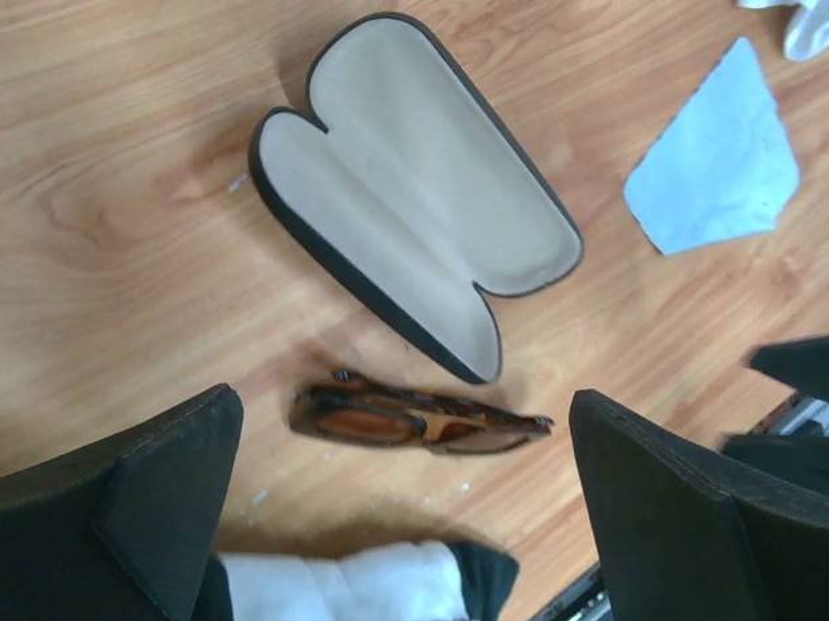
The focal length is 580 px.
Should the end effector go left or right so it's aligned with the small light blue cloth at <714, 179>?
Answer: right
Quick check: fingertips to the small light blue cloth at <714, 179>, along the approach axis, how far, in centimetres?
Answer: 24.6cm
